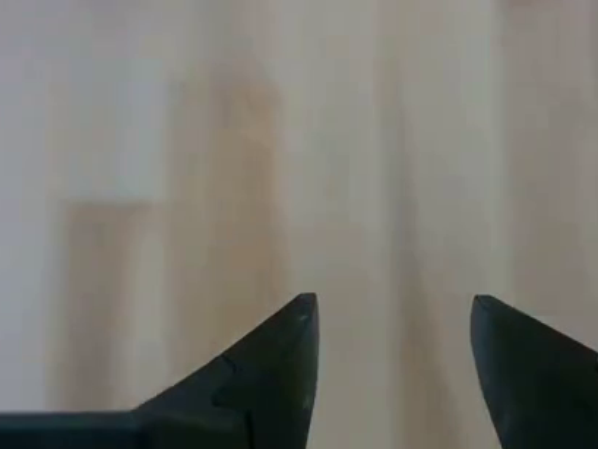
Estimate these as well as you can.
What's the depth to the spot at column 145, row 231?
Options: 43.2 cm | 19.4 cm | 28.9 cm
19.4 cm
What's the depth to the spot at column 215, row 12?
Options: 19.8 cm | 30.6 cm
19.8 cm
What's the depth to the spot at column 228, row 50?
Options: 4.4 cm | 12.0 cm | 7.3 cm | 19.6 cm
19.6 cm
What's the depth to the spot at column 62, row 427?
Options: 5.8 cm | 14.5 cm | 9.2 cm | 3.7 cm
3.7 cm
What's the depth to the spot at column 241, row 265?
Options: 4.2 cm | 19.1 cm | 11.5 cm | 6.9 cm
19.1 cm
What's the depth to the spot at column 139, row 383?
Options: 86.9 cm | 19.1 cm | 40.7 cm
19.1 cm
